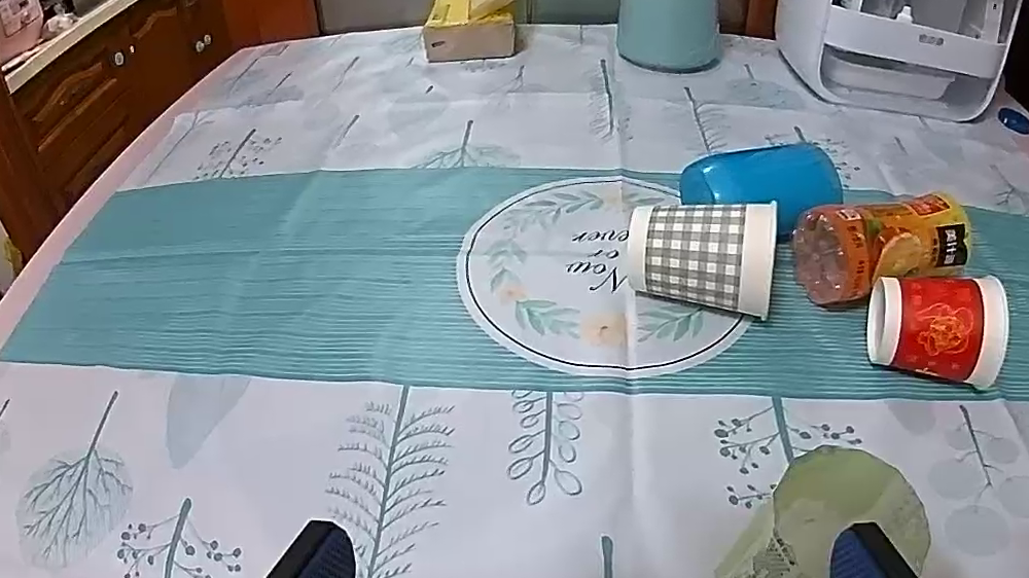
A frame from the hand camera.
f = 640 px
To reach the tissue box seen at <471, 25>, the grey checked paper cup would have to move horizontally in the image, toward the left.
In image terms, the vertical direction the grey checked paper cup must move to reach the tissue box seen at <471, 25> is up.
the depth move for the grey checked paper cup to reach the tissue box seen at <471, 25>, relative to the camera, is farther
